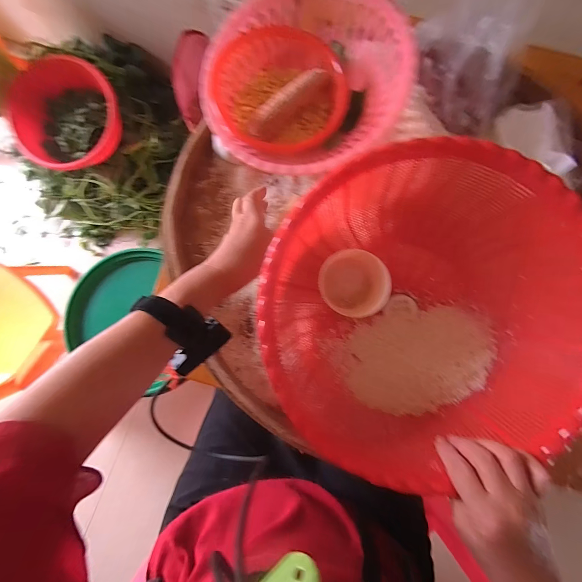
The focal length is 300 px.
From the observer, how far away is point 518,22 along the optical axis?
1.362 feet

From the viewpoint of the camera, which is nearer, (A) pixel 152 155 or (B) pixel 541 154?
(B) pixel 541 154

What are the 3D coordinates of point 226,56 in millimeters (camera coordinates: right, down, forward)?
(-88, -322, 418)

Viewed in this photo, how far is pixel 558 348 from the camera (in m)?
0.35

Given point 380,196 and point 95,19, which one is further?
point 95,19

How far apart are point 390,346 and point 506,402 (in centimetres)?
14.7

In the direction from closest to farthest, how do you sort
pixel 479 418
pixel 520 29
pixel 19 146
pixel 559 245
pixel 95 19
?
pixel 559 245
pixel 479 418
pixel 520 29
pixel 19 146
pixel 95 19

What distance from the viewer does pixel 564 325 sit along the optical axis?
1.134 feet

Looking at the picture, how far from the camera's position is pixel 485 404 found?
1.273 ft

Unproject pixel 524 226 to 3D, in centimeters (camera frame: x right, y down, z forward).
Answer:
(27.0, -7.5, 35.2)

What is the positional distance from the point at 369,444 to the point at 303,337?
150mm

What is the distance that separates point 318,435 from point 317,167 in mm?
303

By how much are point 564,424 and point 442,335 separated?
0.486 feet

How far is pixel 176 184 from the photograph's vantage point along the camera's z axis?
442mm

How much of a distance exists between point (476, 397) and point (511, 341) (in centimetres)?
8.7

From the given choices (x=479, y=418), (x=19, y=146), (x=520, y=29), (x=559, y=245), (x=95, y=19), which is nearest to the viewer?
(x=559, y=245)

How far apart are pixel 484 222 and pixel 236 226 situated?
310 millimetres

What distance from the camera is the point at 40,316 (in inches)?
33.65

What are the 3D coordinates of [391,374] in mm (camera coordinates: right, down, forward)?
(136, 112, 410)

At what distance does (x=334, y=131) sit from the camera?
1.373 ft

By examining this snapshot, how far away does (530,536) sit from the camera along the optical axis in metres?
0.28

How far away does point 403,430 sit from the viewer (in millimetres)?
382

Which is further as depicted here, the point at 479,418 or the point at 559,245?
the point at 479,418
